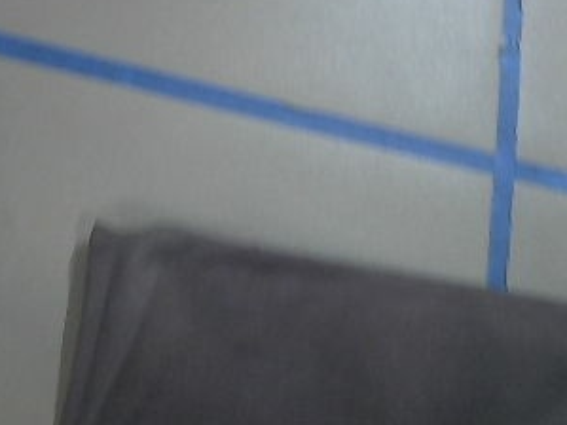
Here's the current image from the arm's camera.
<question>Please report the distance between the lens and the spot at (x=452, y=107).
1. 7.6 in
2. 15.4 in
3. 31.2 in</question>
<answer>2</answer>
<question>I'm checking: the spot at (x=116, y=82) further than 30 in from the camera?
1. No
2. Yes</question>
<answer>1</answer>
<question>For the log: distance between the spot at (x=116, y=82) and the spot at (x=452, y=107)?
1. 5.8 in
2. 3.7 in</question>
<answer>1</answer>
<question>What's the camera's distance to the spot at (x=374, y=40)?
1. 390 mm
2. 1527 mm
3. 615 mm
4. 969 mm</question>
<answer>1</answer>
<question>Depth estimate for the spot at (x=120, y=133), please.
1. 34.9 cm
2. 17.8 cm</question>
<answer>1</answer>
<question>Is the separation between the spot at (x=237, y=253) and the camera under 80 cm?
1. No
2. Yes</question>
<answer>2</answer>
